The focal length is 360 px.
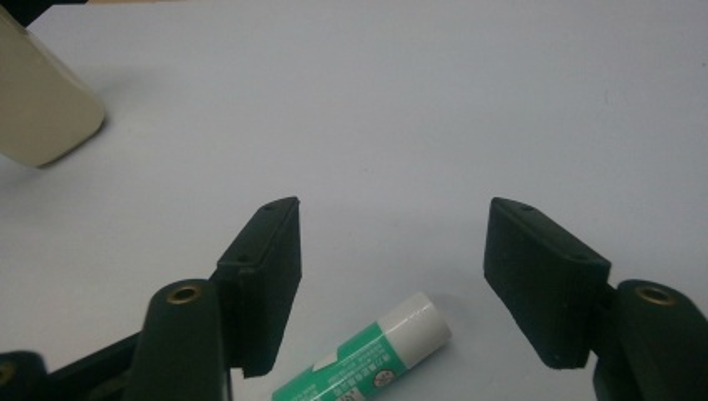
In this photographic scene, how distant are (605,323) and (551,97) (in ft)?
0.717

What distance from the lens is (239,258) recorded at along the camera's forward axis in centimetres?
7.3

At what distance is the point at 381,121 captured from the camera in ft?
0.867

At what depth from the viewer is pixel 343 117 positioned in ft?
0.901

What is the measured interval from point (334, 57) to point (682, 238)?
0.886ft

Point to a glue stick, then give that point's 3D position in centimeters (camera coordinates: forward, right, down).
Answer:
[368,355], at (15.8, 0.6, 6.7)

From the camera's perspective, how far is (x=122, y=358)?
0.197 feet

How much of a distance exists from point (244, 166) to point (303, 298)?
0.117m

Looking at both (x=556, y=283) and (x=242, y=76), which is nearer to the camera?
(x=556, y=283)

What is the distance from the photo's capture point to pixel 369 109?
0.274 meters

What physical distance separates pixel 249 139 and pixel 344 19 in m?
0.162

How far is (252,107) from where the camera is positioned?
30.5 centimetres

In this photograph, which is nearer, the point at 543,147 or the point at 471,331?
the point at 471,331

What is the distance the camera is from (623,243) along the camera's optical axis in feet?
0.595

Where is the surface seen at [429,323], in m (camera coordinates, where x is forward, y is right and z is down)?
(0.163, 0.035, 0.055)

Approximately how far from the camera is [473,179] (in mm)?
221

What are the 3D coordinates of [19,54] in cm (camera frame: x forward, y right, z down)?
(26.7, -24.7, -10.9)

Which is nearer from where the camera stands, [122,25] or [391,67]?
[391,67]
